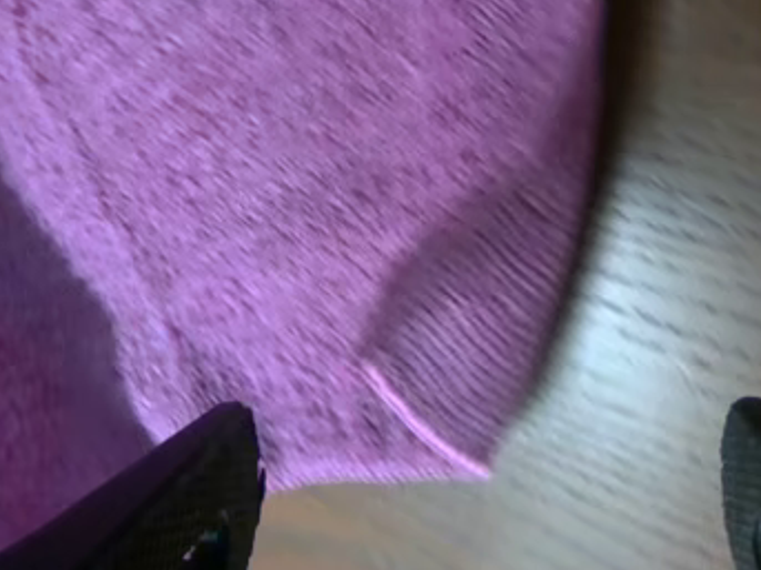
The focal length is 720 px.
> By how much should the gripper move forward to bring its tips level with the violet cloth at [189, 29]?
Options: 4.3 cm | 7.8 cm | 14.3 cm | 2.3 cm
7.8 cm
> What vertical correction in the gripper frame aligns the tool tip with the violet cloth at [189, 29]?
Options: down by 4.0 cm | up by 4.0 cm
up by 4.0 cm
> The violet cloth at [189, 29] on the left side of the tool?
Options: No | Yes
Yes
